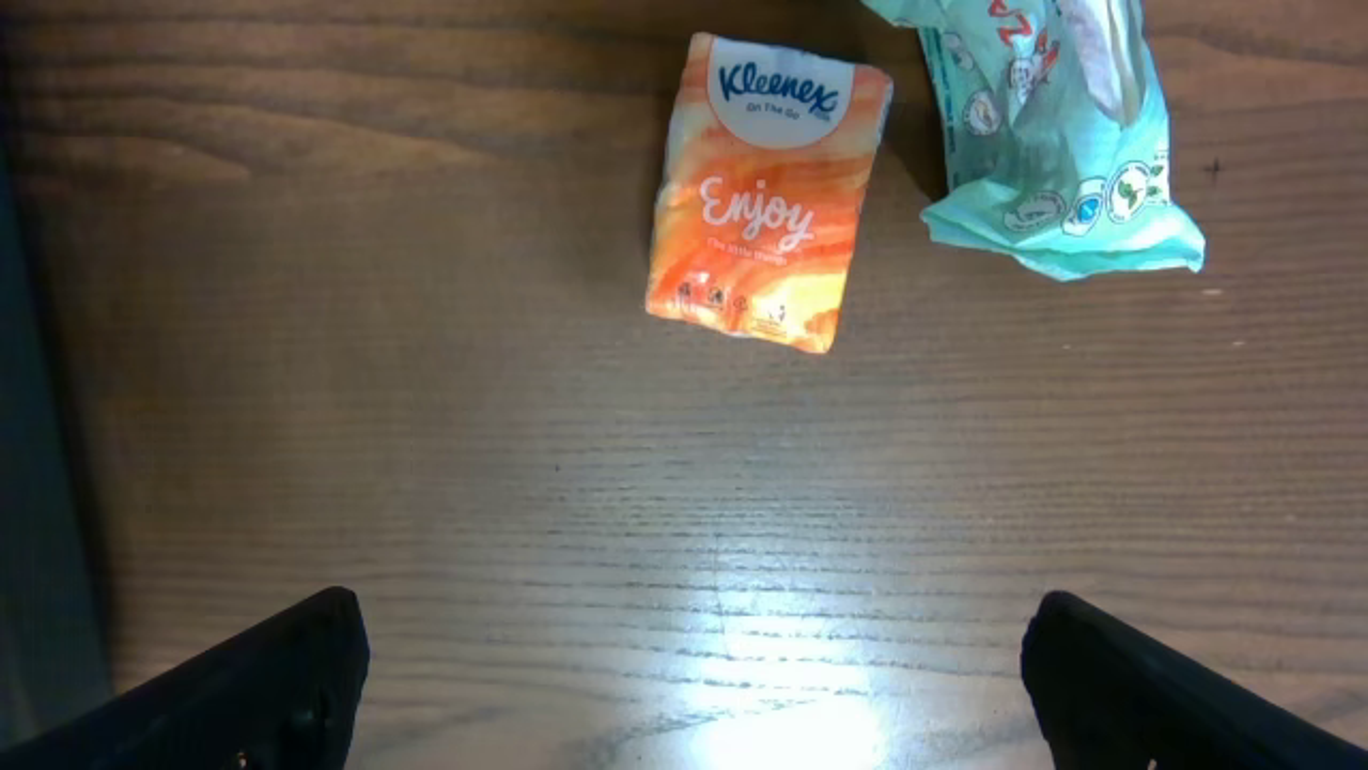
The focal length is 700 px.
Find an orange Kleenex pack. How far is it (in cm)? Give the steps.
Pixel: (770, 195)
Opposite edges: (728, 332), (794, 51)
Apparent size = sqrt((794 - 728)^2 + (332 - 51)^2) = 289 px
Actual size: about 7.1 cm
Depth = focal length * actual size / apparent size = 700 * 7.1 / 289 = 17.2 cm
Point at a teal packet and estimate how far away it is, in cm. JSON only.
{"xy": [1059, 129], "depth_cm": 15.8}
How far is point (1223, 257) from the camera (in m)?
0.20
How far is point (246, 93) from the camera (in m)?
0.21
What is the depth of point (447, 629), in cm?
23.4
